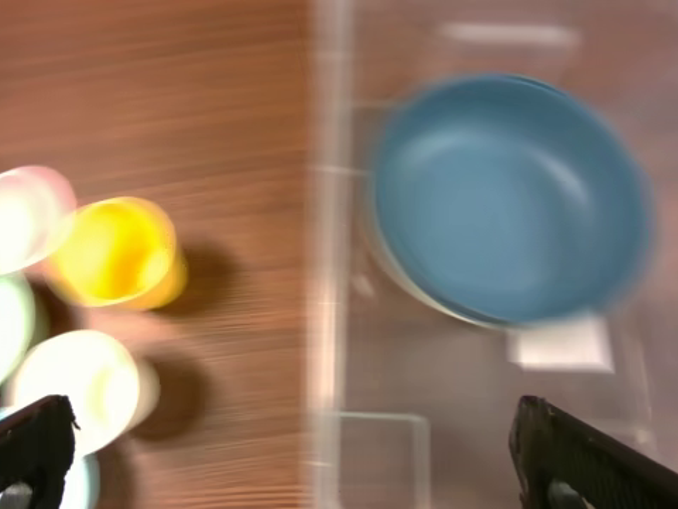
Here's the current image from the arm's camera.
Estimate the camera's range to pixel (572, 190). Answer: approx. 38.1 centimeters
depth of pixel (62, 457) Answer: approx. 8.6 centimeters
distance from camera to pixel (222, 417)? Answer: approx. 35.1 centimeters
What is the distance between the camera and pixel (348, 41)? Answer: approx. 45.8 centimeters
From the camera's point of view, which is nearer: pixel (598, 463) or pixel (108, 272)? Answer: pixel (598, 463)
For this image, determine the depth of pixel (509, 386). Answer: approx. 37.2 centimeters
